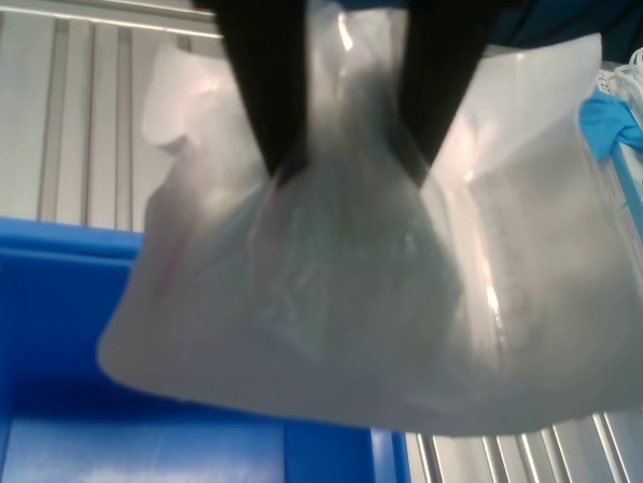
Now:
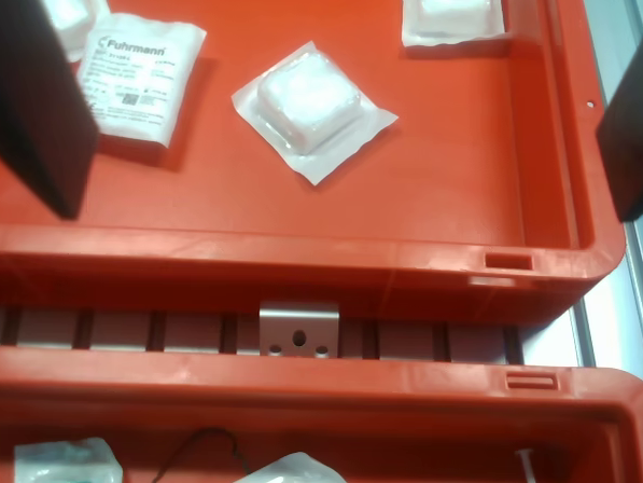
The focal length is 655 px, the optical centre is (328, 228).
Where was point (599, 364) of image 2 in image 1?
out of view
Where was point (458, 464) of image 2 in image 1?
out of view
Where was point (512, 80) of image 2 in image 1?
out of view
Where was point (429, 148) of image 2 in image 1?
out of view
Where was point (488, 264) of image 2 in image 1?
out of view
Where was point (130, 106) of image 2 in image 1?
out of view
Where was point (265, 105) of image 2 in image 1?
out of view
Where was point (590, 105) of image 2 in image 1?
out of view
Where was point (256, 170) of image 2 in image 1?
out of view
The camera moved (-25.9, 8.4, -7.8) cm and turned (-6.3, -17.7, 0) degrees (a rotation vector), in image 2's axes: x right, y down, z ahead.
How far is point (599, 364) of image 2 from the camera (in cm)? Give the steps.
In image 1: out of view, so can't triangulate
Estimated depth ~ 36.8 cm
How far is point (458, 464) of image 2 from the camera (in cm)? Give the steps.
In image 1: out of view, so can't triangulate
Estimated depth ~ 33.9 cm
